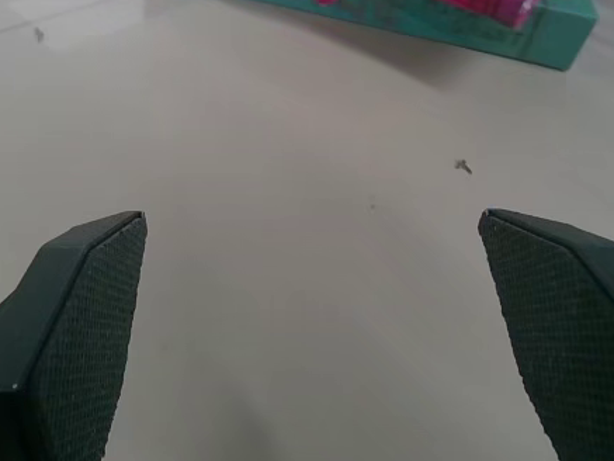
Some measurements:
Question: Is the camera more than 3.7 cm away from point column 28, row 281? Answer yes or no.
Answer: Yes

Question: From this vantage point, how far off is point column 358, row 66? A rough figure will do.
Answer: 27 cm

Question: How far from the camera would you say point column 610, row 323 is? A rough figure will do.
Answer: 7 cm

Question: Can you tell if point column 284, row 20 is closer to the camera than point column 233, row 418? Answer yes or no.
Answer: No

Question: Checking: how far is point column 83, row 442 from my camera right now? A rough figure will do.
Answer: 7 cm

